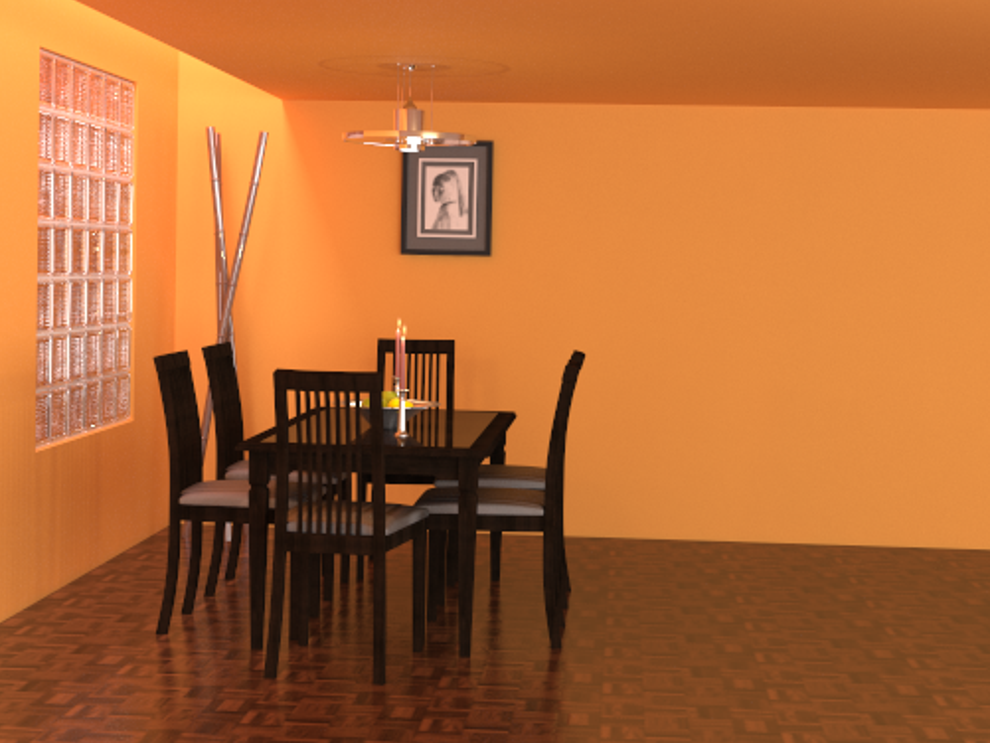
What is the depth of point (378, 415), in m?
5.315
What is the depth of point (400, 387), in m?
5.058
